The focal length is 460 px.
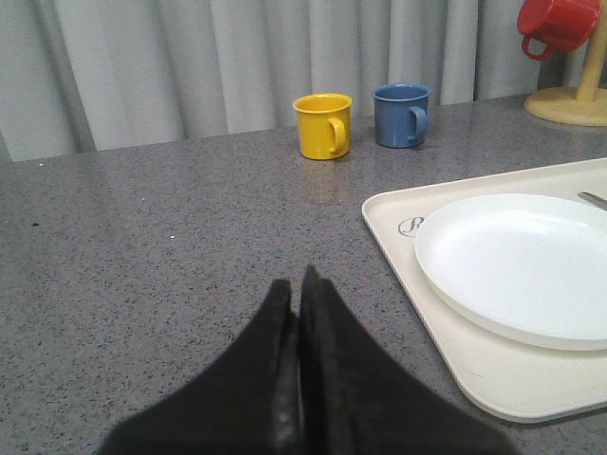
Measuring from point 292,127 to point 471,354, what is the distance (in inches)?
19.41

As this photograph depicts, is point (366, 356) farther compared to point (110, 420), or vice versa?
point (110, 420)

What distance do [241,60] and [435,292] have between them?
1.513 feet

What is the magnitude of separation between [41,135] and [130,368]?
488 millimetres

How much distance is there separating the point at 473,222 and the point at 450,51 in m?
0.391

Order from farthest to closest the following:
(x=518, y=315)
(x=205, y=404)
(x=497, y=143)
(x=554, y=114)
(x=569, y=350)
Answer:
(x=554, y=114)
(x=497, y=143)
(x=518, y=315)
(x=569, y=350)
(x=205, y=404)

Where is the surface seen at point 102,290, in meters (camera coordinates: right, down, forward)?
(-0.171, 0.072, 0.398)

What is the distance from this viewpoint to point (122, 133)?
2.274ft

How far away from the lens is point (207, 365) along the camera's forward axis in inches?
12.02

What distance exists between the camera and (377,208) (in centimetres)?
47.6

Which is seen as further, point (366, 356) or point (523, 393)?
point (523, 393)

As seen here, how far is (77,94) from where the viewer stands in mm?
677

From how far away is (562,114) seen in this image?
25.48 inches

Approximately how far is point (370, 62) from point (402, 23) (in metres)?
0.072

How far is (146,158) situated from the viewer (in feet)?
2.160

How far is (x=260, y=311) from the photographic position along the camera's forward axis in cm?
10.3

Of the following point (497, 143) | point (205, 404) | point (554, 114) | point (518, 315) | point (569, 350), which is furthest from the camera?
point (554, 114)

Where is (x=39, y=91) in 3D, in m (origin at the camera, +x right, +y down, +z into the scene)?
(-0.365, -0.159, 0.647)

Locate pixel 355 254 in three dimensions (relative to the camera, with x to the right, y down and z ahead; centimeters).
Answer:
(4.5, 4.3, 41.5)

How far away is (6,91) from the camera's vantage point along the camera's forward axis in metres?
0.638

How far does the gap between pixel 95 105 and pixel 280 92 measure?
0.878ft

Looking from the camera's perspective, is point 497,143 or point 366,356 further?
point 497,143

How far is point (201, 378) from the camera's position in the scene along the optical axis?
0.241 feet
